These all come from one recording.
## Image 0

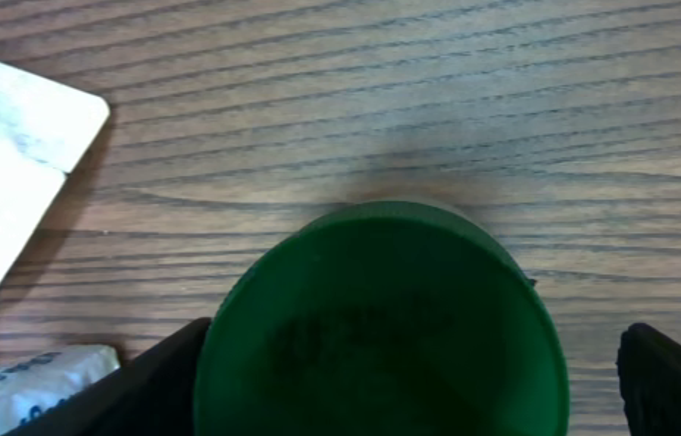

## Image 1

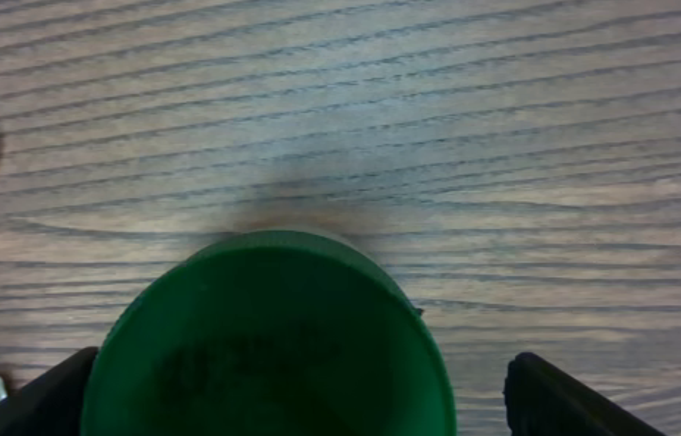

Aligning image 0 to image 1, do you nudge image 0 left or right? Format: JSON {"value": "left"}
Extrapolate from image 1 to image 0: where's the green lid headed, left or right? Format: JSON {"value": "right"}
